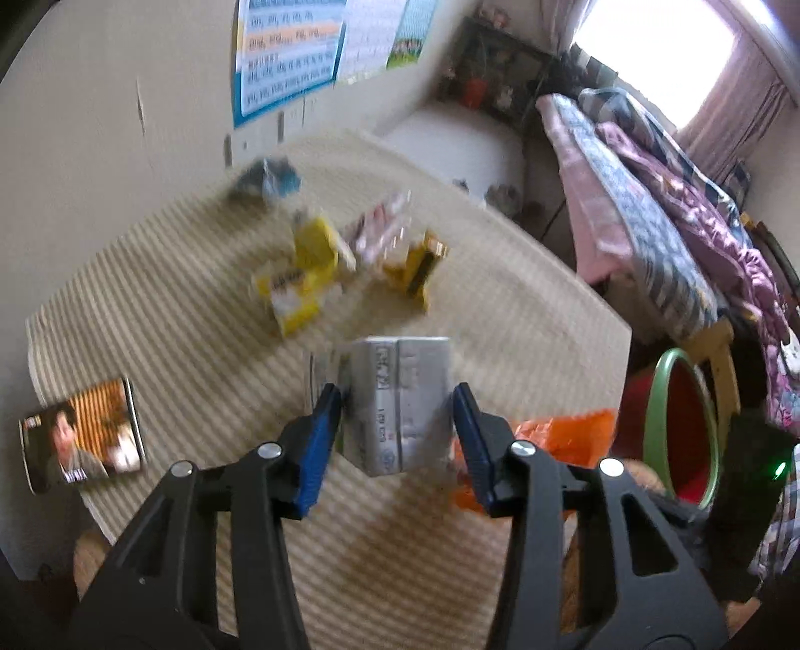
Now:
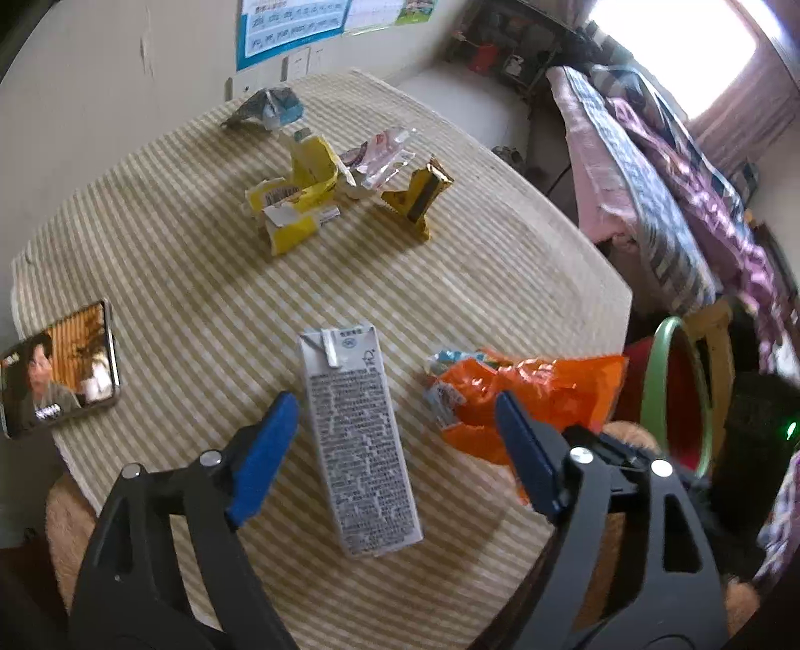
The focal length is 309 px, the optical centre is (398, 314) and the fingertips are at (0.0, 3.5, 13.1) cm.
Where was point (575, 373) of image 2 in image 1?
[570, 431]
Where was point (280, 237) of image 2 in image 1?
[287, 320]
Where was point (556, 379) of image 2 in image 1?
[552, 439]
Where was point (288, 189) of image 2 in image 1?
[292, 271]
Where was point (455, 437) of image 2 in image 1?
[458, 496]
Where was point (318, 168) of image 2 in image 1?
[319, 249]
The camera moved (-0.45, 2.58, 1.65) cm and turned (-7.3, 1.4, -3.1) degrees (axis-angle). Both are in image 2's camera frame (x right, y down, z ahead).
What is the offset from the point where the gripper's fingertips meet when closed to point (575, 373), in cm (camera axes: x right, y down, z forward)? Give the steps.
Match in image 1: (570, 431)
Lens distortion: too large to triangulate
Depth: about 15.5 cm
Right of the camera: about 10.3 cm
Down from the camera: about 3.5 cm
Offset = (right, down, depth) - fingertips = (10.3, 3.5, 15.5) - (0.0, 3.5, 13.1) = (10.3, 0.0, 2.4) cm
Is that point where the fingertips would close? no
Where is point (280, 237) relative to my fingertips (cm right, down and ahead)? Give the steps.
Match in image 1: (287, 320)
Lens distortion: too large to triangulate
Depth: about 19.5 cm
Right of the camera: about -8.0 cm
Down from the camera: about -5.2 cm
Offset = (right, down, depth) - fingertips = (-8.0, -5.2, 19.5) - (0.0, 3.5, 13.1) = (-8.0, -8.7, 6.4) cm
Is that point where the fingertips would close? no
